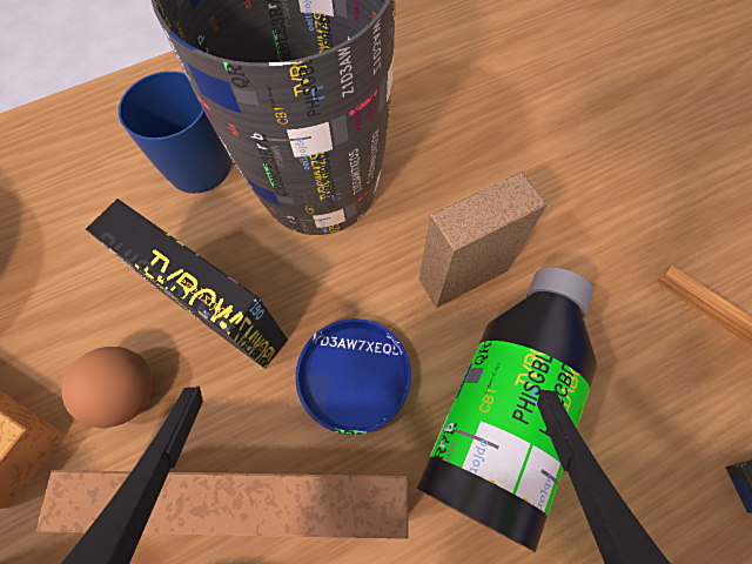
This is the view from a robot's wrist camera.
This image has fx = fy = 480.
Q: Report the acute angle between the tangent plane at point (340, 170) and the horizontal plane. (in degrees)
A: 87 degrees.
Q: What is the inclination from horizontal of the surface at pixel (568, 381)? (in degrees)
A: 26 degrees.
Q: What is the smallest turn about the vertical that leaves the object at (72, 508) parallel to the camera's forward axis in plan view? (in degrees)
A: 87 degrees.
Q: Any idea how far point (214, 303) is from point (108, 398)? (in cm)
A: 7.4 cm.
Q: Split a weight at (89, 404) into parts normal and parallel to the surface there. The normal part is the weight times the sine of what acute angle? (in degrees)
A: 54 degrees.
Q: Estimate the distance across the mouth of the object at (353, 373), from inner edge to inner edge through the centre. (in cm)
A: 5.7 cm.
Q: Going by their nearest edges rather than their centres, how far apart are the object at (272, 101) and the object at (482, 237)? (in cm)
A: 4.6 cm.
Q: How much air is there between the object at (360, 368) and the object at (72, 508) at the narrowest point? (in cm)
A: 1.9 cm.
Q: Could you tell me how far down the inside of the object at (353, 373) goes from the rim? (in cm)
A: 0.7 cm.
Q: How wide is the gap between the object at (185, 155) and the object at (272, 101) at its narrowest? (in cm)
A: 1.4 cm.
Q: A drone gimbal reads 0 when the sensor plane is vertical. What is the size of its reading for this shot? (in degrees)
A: 68 degrees.
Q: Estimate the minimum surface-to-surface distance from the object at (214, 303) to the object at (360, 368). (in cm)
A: 1.2 cm.
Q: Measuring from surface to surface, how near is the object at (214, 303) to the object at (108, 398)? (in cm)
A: 3.2 cm.
